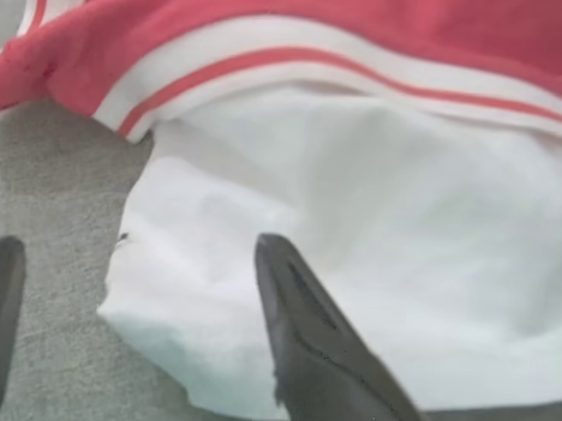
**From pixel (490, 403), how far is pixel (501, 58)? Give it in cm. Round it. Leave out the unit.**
9

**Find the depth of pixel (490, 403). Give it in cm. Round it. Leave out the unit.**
12

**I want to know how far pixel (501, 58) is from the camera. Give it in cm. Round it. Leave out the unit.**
17

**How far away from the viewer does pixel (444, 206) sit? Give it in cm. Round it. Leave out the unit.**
14

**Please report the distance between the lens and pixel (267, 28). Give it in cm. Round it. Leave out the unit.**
14

